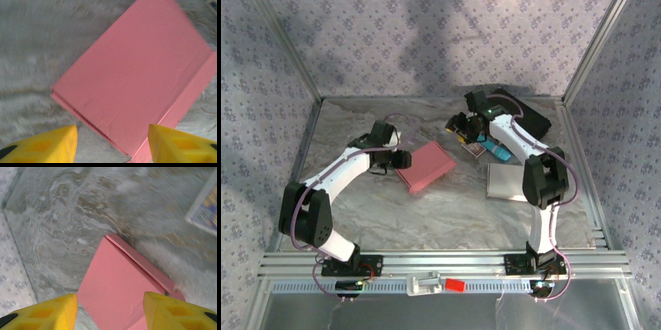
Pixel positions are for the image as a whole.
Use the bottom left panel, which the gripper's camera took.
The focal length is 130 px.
### Distance of the box at (118, 289) from the lens in centimeters? Round it. Use a full sentence.
The camera is separated from the box at (118, 289) by 23 cm.

### I need to center on the box at (118, 289). Shift left or right? Use a full sentence.
Relative to the end effector, the box at (118, 289) falls on the right.

